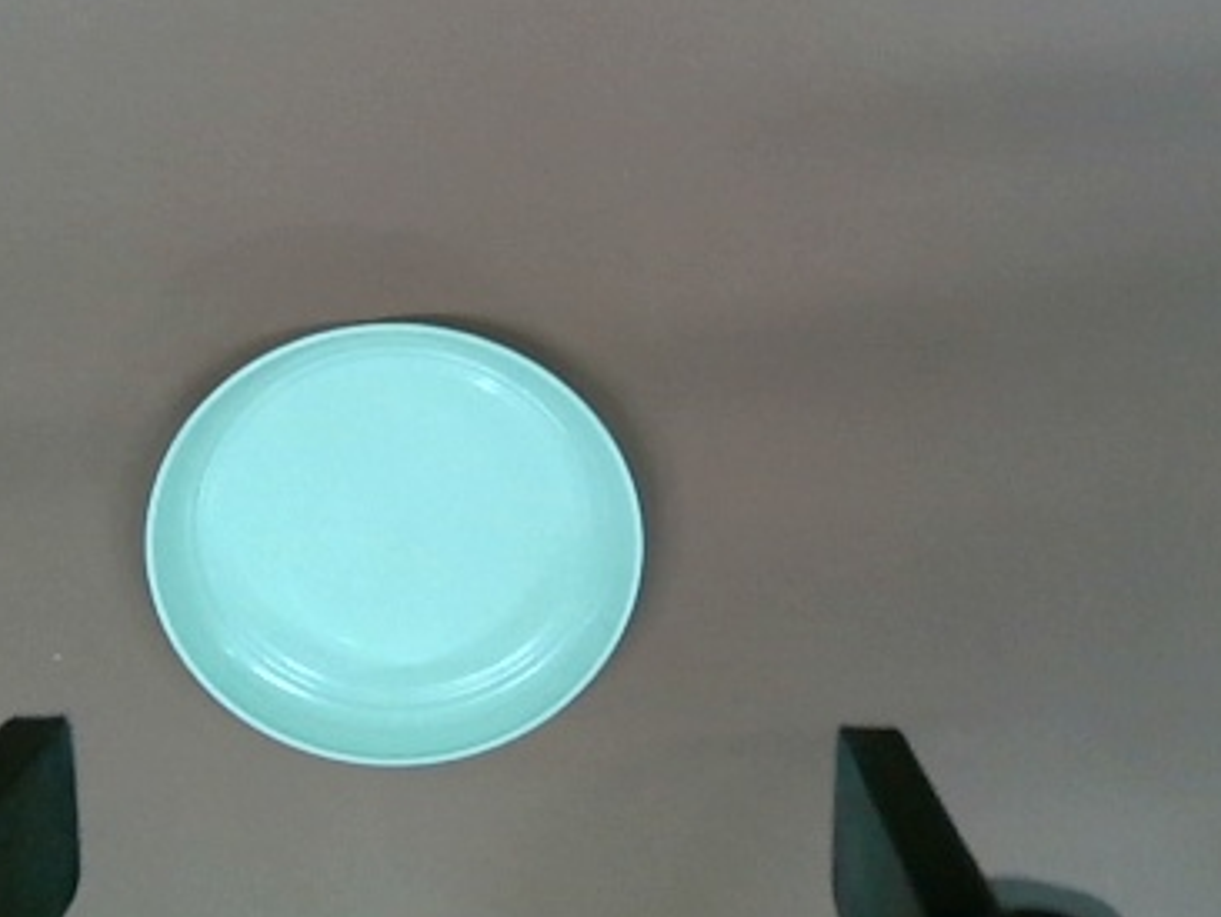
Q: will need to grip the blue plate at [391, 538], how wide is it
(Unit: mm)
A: About 197 mm.
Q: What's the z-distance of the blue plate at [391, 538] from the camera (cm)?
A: About 53.7 cm.
